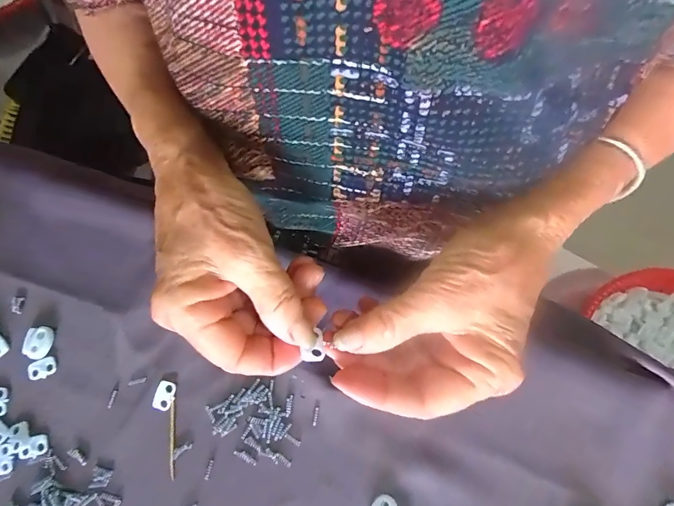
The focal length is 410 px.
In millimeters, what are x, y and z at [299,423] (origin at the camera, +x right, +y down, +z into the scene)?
(-25, 111, 260)

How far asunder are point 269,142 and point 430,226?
0.404ft

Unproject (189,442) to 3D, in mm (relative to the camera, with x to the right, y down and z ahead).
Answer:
(-96, 123, 253)

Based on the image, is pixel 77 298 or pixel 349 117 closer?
pixel 349 117

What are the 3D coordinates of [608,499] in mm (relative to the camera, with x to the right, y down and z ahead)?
(162, 149, 257)

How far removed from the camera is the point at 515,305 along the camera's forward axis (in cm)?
19.6

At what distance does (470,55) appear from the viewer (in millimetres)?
164

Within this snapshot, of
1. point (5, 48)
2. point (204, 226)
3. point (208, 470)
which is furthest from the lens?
point (5, 48)

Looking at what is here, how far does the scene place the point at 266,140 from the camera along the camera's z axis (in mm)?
226

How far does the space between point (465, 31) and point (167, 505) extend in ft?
0.968

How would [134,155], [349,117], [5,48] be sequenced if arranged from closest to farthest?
[349,117], [134,155], [5,48]

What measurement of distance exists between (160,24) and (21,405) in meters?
0.256

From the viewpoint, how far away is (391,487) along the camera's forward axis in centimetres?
25.4

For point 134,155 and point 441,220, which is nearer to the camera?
point 441,220

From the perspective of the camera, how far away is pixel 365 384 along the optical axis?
0.201 meters

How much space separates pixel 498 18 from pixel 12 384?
1.123 ft

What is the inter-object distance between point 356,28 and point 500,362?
158mm

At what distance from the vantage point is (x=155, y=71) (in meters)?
0.224

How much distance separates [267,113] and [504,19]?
11.2 centimetres

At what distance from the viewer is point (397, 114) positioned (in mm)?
195

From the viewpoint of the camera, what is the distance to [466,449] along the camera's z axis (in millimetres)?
261

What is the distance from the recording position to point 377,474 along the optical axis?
25.7 cm

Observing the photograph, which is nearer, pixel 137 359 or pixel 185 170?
pixel 185 170
